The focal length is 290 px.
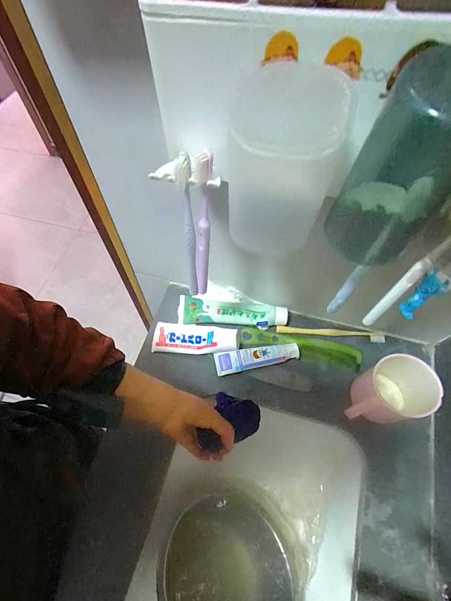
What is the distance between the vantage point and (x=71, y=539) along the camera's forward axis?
1.039 feet

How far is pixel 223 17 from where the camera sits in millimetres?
210

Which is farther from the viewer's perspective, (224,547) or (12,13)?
(224,547)

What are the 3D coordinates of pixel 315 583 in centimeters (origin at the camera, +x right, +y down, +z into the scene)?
(14.7, 46.3, 41.6)

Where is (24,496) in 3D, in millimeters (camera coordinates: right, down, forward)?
(-259, 253, 314)

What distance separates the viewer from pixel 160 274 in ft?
1.89

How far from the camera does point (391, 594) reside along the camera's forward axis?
1.074 feet

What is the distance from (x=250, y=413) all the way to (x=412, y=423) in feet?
0.84

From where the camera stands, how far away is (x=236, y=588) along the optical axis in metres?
0.36

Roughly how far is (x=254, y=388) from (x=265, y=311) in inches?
5.45

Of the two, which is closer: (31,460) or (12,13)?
(12,13)

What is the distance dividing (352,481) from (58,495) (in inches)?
18.69

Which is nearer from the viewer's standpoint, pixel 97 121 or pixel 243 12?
pixel 243 12

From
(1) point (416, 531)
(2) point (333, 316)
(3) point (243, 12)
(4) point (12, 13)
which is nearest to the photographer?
(3) point (243, 12)

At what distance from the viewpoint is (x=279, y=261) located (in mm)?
466

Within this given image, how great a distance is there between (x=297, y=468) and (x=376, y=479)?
0.15 metres

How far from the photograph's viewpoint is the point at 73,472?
344 mm

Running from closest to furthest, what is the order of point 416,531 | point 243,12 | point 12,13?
point 243,12 → point 12,13 → point 416,531

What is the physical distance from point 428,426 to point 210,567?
0.39 m

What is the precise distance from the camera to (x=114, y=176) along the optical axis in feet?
1.32

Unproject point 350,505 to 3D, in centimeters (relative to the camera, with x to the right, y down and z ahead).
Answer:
(21.6, 35.8, 46.6)

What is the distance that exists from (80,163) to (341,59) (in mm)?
322

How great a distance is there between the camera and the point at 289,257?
0.45m
